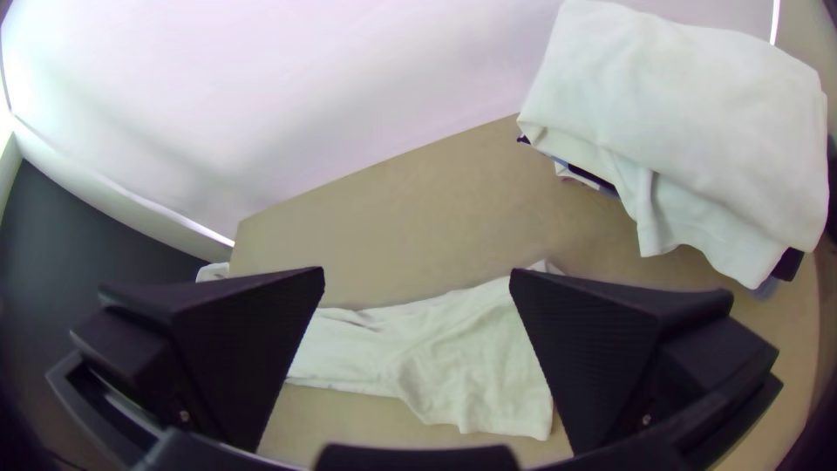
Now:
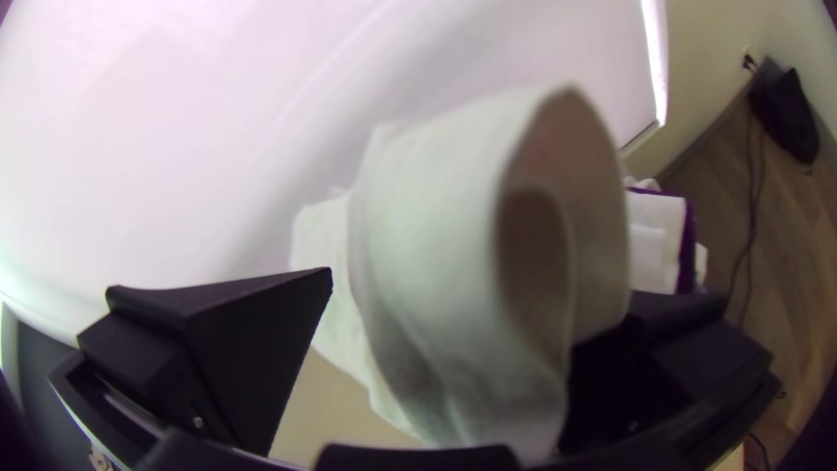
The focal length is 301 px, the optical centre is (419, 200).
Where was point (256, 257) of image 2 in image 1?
[378, 84]
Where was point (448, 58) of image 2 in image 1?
out of view
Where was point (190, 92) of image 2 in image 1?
out of view
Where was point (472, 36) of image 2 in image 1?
out of view
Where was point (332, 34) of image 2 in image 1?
out of view
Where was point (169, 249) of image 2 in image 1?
[279, 40]
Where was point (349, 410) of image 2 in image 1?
[445, 278]
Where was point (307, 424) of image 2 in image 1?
[360, 299]
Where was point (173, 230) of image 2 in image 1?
[304, 12]
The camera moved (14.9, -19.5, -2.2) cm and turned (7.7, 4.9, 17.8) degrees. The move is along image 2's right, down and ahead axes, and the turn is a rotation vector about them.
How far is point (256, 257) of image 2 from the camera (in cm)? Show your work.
Same point in image 1: (378, 84)
Lens distortion: too large to triangulate
Estimated depth ≈ 48.4 cm
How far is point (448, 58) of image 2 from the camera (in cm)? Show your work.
Same point in image 1: out of view, so can't triangulate
Estimated depth ≈ 30.8 cm
